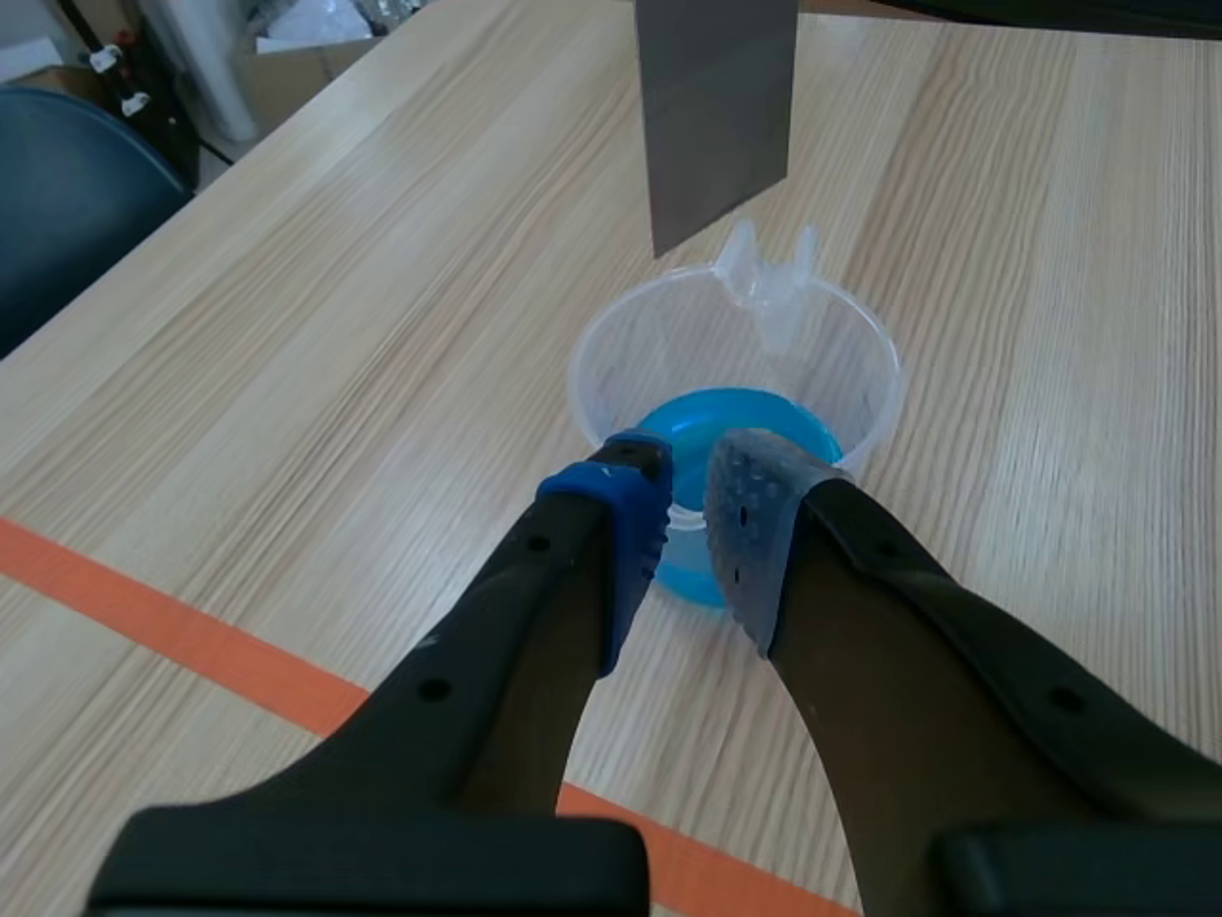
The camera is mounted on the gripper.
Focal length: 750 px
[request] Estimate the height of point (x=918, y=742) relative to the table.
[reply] 14.0 cm.
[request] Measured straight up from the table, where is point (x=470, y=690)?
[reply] 16.4 cm.
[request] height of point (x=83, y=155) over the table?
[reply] 3.6 cm.
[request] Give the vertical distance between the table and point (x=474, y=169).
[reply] 0.0 cm.
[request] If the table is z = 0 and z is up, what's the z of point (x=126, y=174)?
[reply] 2.0 cm.
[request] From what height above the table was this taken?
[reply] 24.3 cm.
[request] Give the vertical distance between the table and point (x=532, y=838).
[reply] 18.3 cm.
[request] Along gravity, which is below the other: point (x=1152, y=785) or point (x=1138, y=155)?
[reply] Point (x=1138, y=155).
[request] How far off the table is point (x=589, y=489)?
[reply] 14.0 cm.
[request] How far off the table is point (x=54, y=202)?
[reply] 2.3 cm.
